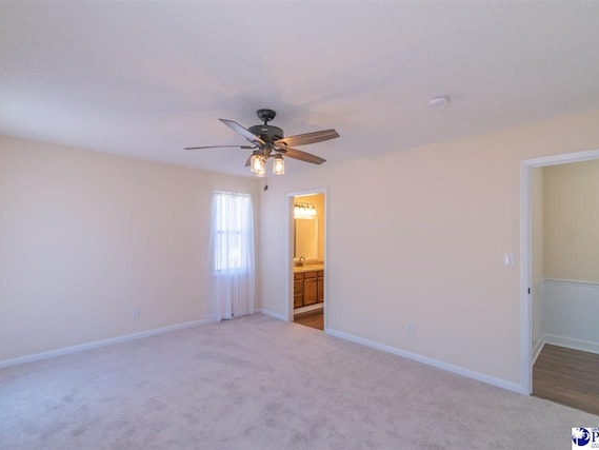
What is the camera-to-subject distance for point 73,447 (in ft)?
6.81

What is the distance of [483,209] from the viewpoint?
3.07 m

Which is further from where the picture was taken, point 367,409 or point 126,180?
point 126,180

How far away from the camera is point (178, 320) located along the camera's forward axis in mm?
4643

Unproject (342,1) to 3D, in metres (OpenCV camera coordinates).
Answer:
(0.19, -1.00, 1.36)

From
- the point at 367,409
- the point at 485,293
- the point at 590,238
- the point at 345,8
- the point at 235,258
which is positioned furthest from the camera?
the point at 235,258

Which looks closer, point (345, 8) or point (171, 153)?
point (345, 8)

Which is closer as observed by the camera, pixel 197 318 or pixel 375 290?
pixel 375 290

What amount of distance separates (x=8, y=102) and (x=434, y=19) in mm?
3165

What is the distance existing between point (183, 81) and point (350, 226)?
2.84 metres

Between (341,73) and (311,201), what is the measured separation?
16.2 feet

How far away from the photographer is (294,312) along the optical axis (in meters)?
5.58

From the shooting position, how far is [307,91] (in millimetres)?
2168

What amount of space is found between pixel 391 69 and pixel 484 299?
96.8 inches

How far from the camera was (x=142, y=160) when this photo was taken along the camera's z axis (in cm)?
429

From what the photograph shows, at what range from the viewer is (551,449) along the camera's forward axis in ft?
6.80

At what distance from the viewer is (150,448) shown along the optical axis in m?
2.06

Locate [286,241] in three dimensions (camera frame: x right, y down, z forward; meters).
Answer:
(-0.21, 0.29, 5.18)

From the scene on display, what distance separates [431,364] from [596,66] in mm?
2989

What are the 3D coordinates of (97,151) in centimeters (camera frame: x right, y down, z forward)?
(-257, -94, 388)

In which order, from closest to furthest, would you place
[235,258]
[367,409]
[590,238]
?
1. [367,409]
2. [590,238]
3. [235,258]

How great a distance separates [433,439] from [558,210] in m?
3.63

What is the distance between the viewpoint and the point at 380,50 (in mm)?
1698
